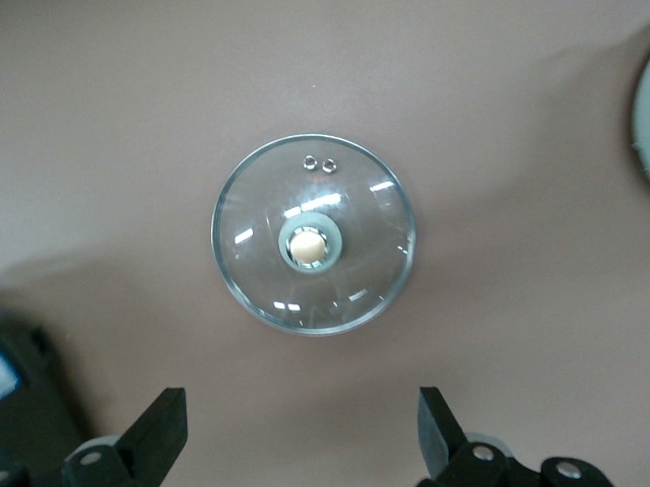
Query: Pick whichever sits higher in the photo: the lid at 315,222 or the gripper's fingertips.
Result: the lid at 315,222
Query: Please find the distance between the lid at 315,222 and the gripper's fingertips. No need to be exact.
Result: 29 centimeters
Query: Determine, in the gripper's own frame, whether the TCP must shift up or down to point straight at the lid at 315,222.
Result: up
